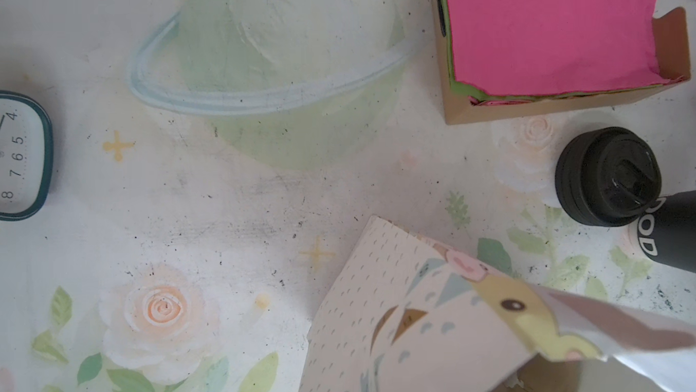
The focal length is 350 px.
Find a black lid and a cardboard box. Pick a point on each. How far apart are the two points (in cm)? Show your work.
Black lid: at (608, 175), depth ≈ 31.8 cm
Cardboard box: at (670, 29), depth ≈ 31.2 cm
Gap across the image ≈ 13.3 cm
Depth gap = 31.8 - 31.2 = 0.6 cm
Total distance = √(gap across the image² + depth gap²) = √(13.3² + 0.6²) = 13.3 cm
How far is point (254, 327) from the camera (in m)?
0.310
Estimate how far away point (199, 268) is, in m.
0.301
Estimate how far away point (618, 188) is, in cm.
32.0
